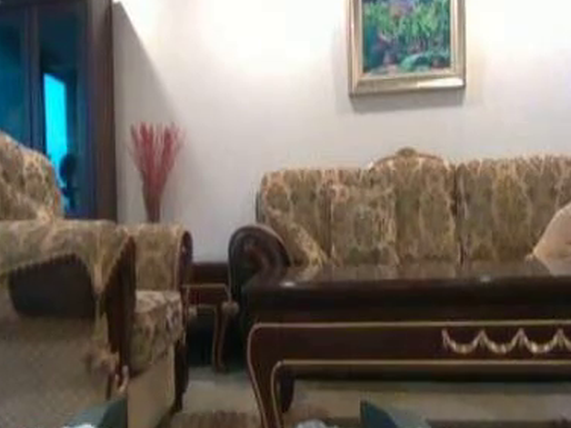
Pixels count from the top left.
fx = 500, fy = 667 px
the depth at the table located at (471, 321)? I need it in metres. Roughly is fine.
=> around 1.6 m
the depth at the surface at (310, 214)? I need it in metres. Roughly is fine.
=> around 3.3 m
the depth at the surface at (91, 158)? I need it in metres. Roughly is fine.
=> around 3.4 m
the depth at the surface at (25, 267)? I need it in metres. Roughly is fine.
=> around 1.3 m
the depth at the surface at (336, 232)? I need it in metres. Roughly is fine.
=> around 3.2 m
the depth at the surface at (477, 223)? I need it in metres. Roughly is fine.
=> around 3.3 m
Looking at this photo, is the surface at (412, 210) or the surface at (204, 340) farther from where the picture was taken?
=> the surface at (412, 210)
